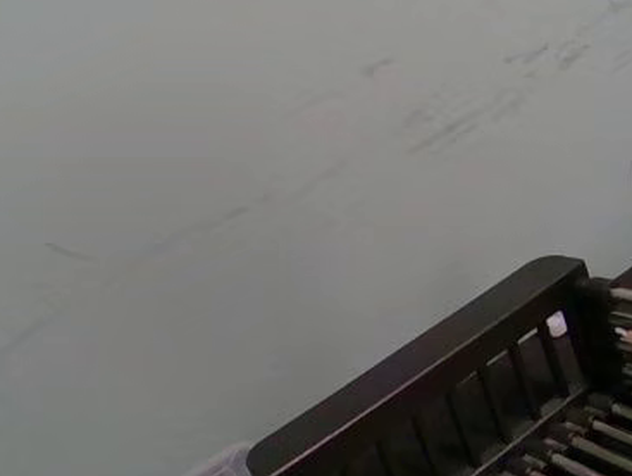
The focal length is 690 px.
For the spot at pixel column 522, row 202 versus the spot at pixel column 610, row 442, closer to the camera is the spot at pixel column 610, row 442.
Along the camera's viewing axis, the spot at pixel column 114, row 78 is 41.3 cm out.
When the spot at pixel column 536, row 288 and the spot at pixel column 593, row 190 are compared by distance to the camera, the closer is the spot at pixel column 536, row 288.
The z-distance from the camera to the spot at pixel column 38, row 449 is 45.8 cm.
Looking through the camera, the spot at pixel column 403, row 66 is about 49.9 cm away.
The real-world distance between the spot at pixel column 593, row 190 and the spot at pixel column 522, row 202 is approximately 8.1 cm.
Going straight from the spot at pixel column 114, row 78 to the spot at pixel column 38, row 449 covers 25.6 cm.
